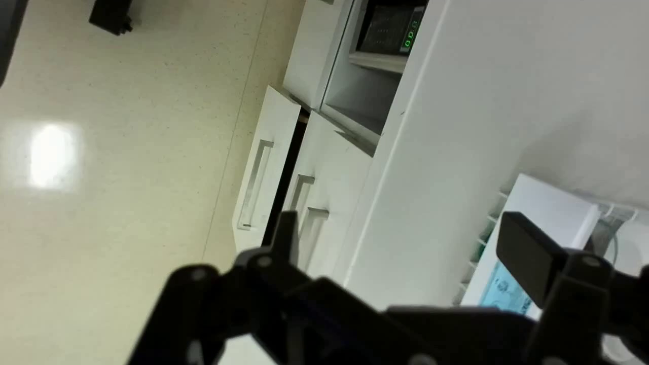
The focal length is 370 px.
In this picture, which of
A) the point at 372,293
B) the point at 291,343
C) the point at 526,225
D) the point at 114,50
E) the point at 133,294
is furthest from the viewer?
the point at 133,294

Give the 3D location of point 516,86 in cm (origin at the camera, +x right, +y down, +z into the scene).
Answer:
(23.5, -12.2, 46.3)

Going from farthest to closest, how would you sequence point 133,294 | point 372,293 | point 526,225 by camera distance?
point 133,294 → point 372,293 → point 526,225

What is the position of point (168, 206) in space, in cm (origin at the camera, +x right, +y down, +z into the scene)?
(-57.3, 8.0, 134.1)

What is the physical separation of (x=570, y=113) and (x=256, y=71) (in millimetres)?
979

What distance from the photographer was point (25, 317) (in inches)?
52.47

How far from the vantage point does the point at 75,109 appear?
113.5cm

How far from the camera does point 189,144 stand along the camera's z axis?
1.277 meters

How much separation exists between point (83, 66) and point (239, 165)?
1.816 ft

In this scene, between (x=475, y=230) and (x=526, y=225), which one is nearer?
(x=526, y=225)

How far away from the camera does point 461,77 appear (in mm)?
437

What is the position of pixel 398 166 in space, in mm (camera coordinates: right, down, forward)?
(87, -22, 453)

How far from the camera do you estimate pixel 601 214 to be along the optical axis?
442 mm

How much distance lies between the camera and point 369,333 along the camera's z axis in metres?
0.078

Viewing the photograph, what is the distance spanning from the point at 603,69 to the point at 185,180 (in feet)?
3.971

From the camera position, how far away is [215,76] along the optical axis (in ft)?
3.994

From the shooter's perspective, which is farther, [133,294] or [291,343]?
[133,294]

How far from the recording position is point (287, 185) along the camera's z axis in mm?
891

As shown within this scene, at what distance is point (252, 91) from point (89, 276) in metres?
0.893

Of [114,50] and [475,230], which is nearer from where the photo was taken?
[475,230]

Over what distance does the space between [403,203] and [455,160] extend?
3.41 inches

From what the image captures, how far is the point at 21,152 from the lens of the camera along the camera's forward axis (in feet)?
3.721

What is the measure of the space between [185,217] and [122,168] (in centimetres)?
27.3
